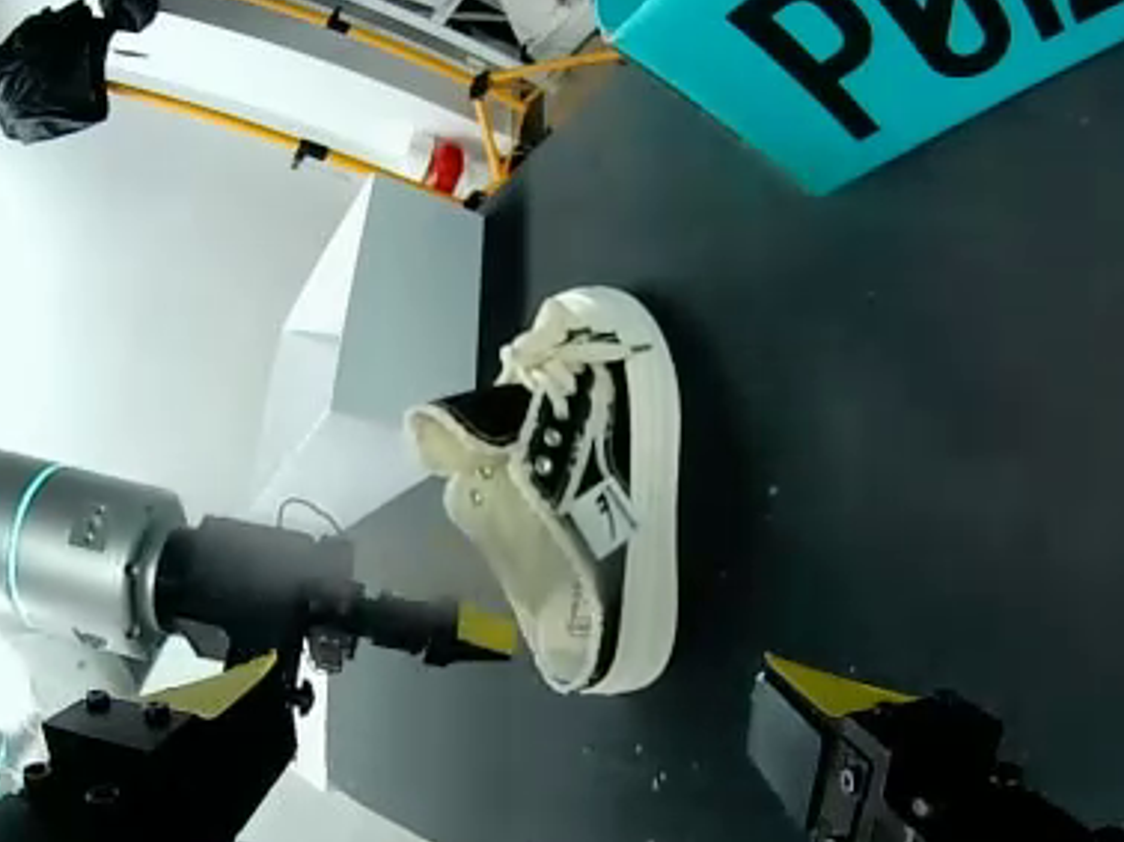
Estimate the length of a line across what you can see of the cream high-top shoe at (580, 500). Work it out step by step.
Actual span ≈ 12.6 cm
Opposite edges: (478, 552), (678, 452)
Apparent span = √((678 − 478)² + (552 − 452)²) = 224 px
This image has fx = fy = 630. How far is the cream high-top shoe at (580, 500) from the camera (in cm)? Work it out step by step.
Distance from the camera = focal length × actual span ÷ apparent span = 630 × 12.6 ÷ 224 = 35.4 cm
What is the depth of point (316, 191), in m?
2.03
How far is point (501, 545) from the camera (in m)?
0.35
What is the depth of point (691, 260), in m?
0.39
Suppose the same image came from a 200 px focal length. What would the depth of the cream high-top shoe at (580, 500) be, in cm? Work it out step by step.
Distance from the camera = focal length × actual span ÷ apparent span = 200 × 12.6 ÷ 224 = 11.2 cm
